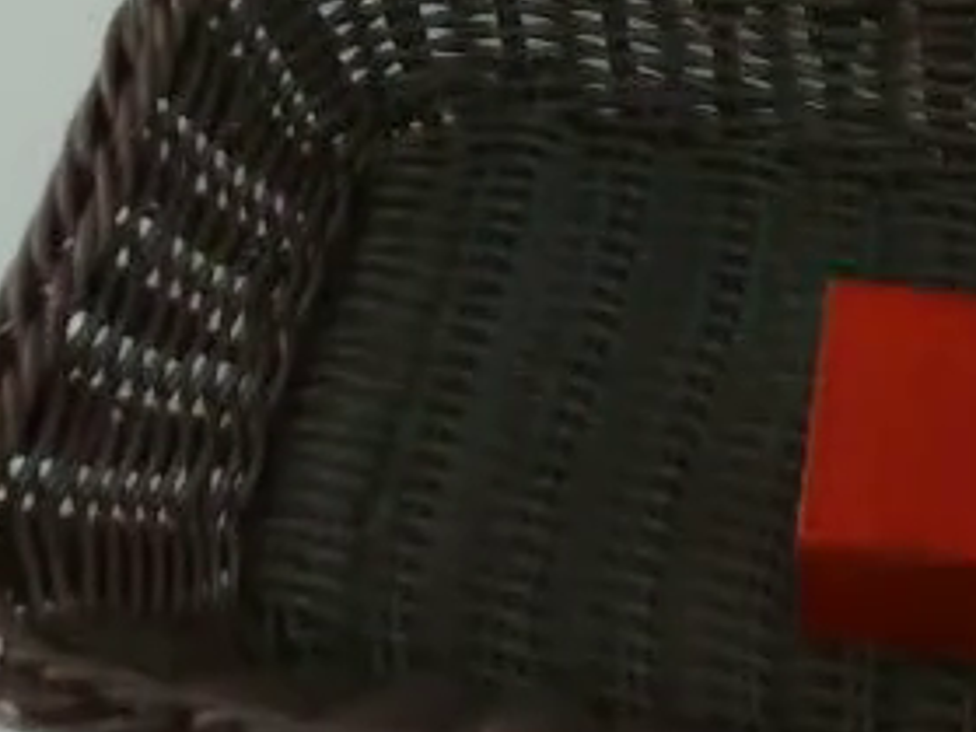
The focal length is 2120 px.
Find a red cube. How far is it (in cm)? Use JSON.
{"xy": [960, 401], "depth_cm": 36.2}
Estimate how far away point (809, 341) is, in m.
0.42
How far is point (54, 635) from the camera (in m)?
0.36
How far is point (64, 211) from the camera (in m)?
0.39
